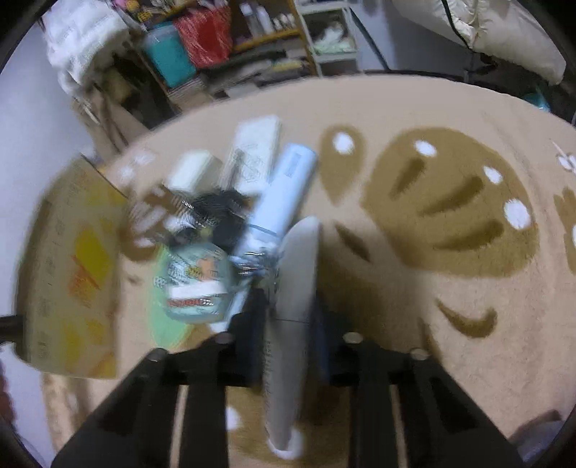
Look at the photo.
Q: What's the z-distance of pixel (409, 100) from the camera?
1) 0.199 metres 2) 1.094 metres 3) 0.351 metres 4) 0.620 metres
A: 1)
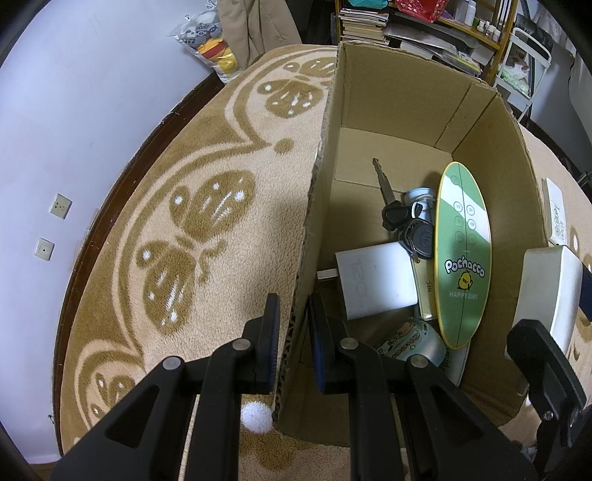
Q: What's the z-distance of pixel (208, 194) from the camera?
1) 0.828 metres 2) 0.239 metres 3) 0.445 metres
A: 2)
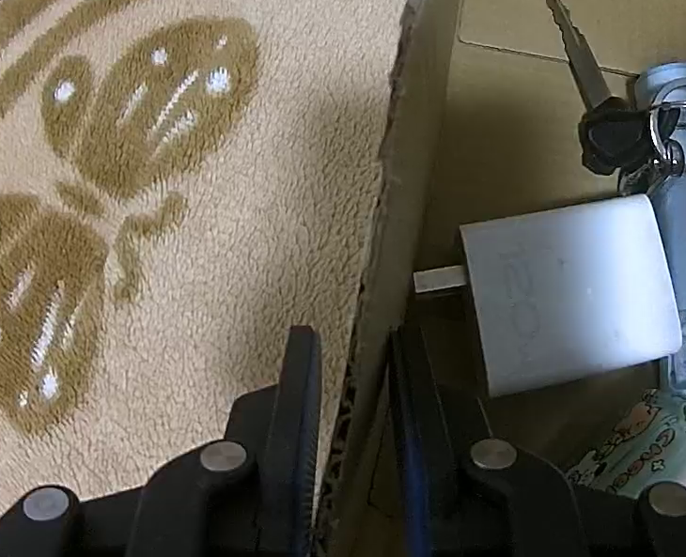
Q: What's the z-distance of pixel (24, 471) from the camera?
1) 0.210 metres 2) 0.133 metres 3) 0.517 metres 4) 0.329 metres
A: 1)
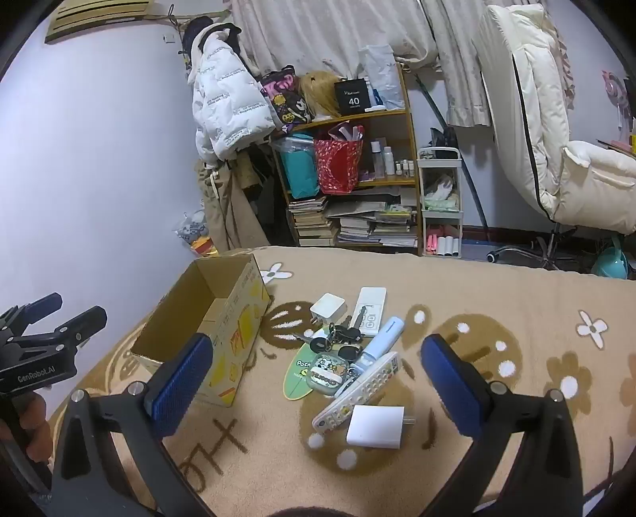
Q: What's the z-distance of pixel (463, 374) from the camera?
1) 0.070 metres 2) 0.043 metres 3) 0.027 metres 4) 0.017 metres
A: 1)
